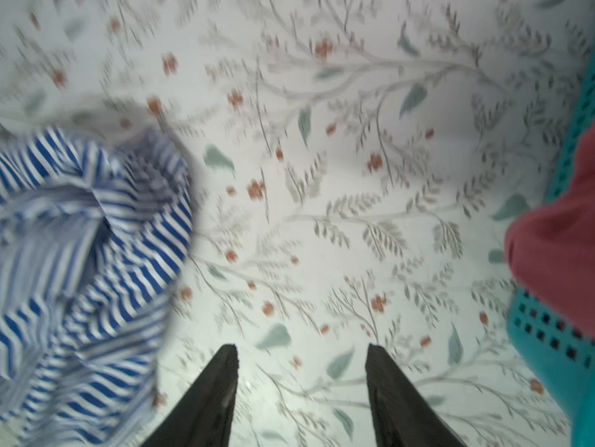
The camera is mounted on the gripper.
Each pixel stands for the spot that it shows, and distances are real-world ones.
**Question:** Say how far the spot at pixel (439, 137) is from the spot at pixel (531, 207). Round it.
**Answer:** Estimated: 9 centimetres.

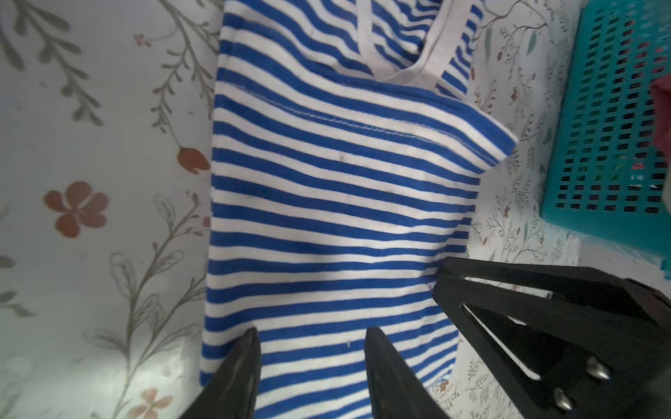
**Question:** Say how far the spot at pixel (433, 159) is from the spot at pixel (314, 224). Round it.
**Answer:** Estimated: 7 centimetres.

